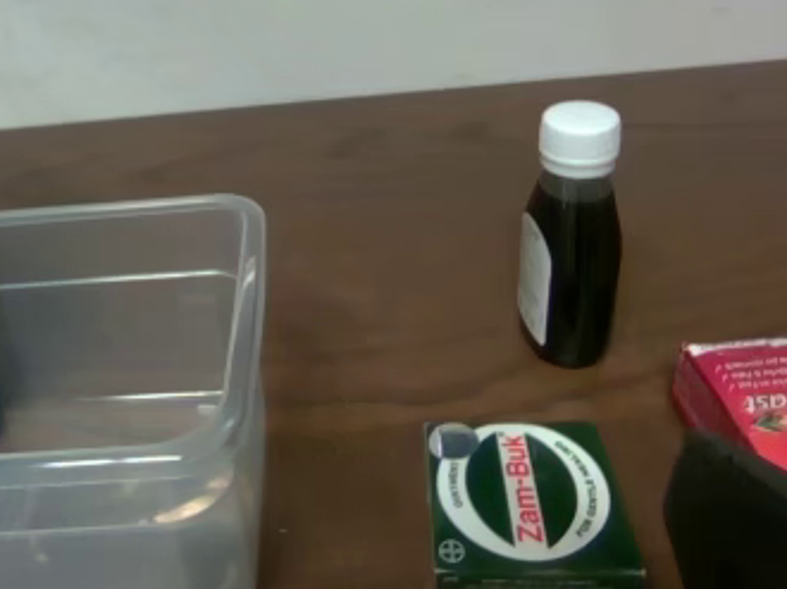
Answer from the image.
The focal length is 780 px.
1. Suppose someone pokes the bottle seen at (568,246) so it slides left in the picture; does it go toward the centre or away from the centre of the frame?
toward the centre
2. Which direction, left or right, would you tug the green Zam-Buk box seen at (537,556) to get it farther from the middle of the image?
right
